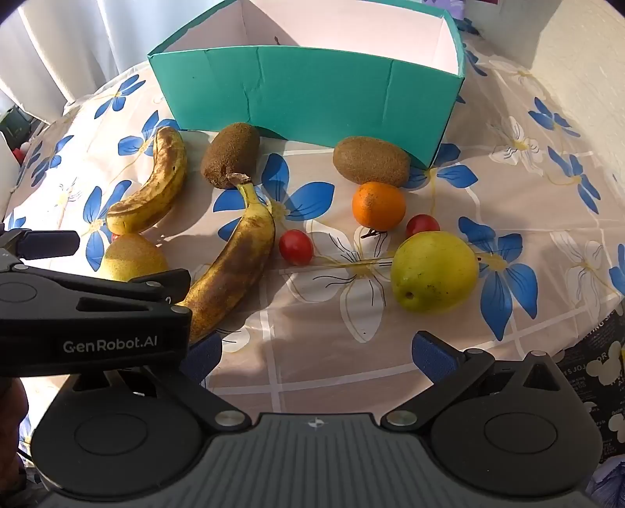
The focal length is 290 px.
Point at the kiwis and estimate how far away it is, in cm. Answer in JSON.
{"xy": [371, 160], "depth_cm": 22.4}
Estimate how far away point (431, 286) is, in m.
0.162
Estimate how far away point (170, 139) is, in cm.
24.6
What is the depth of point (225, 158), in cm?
22.8
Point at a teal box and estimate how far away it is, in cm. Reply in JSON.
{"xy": [312, 90], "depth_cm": 21.0}
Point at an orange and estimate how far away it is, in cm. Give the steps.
Location: (377, 205)
Endpoints: (352, 198), (404, 214)
Size in the image = sqrt((404 - 352)**2 + (214 - 198)**2) = 54 px
True size ~ 4.1 cm
Distance from the camera = focal length * true size / size in the image = 290 * 4.1 / 54 = 22.0 cm
